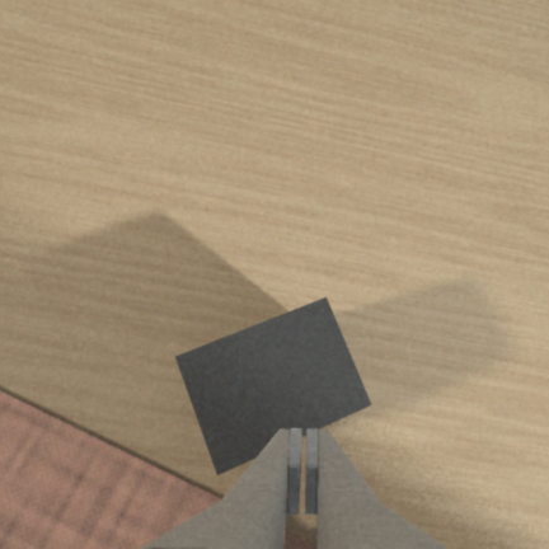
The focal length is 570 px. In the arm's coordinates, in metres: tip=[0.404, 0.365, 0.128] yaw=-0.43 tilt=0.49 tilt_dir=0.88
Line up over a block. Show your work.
Block: at (271, 383)
Where the gripper would land: (282, 438)
Gap right in the picture ≈ -0.004 m
Gap up in the picture ≈ 0.017 m
Picture right, in the arm's axes = (cos(yaw), sin(yaw)) = (cos(-0.43), sin(-0.43)) = (0.909, -0.417)
Picture up, in the arm's axes = (-sin(yaw), cos(yaw)) = (0.417, 0.909)
Move = gap right × picture right + gap up × picture up = -0.004 × (0.909, -0.417) + 0.017 × (0.417, 0.909) = (0.003, 0.017) m
New position = tip + move = (0.404, 0.365) + (0.003, 0.017) = (0.407, 0.382) m
Distance to move = √(0.003² + 0.017²) = 0.017 m
Already lined up (within 0.02 m)? 0.017 < 0.02, so yes
